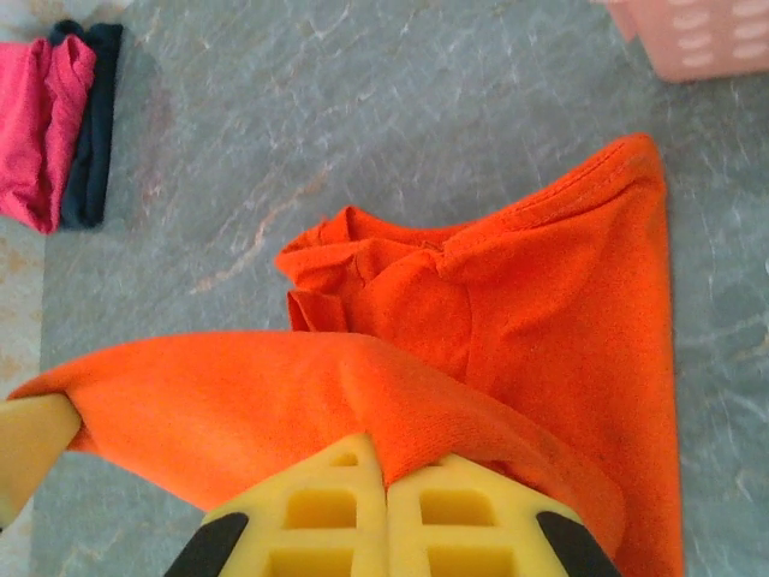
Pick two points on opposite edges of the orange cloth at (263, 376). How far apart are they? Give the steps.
True size ≈ 23.7 cm
Edges: (19, 389), (671, 356)
Size in the image = √((671 − 19)² + (389 − 356)²) = 653 px
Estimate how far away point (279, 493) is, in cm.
6.9
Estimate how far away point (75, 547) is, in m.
0.51
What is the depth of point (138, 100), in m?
0.47
